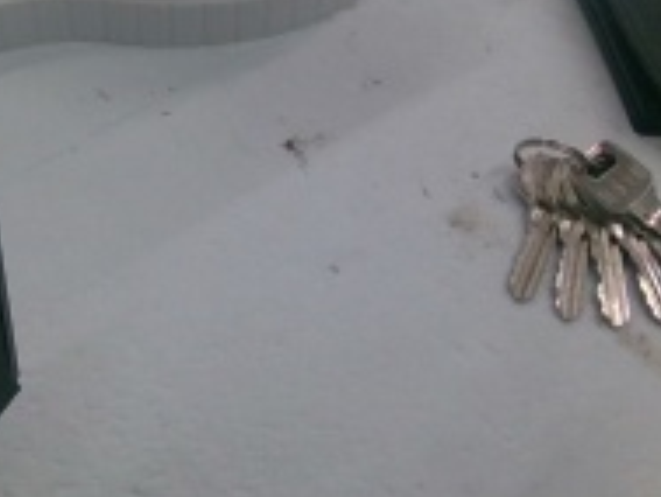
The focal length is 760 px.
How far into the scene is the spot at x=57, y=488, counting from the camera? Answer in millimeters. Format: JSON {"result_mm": 139}
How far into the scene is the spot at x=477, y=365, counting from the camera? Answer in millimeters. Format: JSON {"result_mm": 171}
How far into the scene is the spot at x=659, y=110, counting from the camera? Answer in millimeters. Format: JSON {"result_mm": 228}
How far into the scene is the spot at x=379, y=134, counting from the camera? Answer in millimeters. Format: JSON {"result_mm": 220}
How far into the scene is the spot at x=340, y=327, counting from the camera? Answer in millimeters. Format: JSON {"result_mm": 173}
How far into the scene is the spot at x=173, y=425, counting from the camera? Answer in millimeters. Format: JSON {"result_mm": 151}
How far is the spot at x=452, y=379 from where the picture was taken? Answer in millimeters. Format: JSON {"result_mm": 168}
